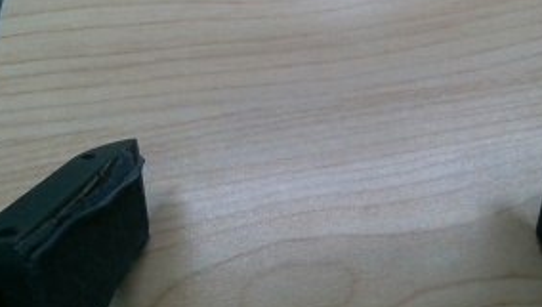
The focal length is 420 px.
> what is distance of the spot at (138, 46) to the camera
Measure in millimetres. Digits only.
137
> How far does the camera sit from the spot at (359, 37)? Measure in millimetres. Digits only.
132
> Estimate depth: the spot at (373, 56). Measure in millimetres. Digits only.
129
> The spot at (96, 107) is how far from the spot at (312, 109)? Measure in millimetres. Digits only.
65
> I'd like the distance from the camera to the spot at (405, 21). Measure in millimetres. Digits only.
134
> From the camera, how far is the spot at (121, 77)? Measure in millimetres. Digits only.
133
